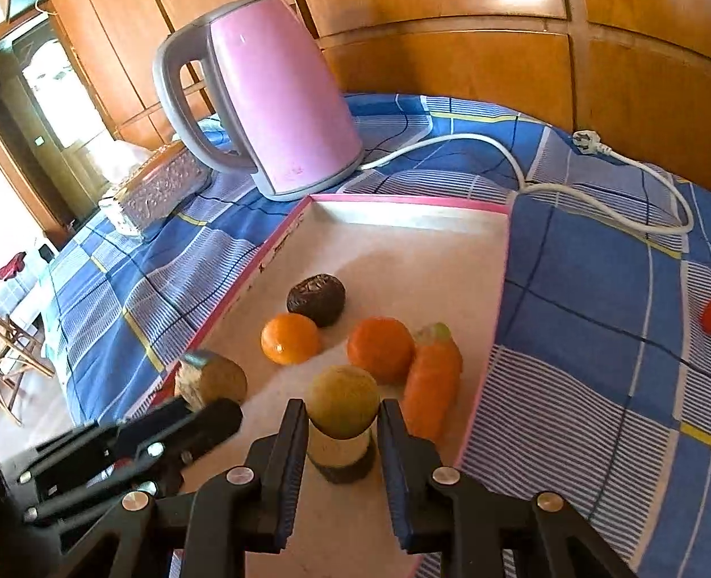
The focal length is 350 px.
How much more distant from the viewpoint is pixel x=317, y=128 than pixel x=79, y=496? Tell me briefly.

27.3 centimetres behind.

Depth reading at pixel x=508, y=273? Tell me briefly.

Looks like 24.3 centimetres.

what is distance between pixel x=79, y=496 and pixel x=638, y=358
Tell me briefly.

Just about 29.7 centimetres.

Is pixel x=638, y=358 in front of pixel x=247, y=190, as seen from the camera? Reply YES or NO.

YES

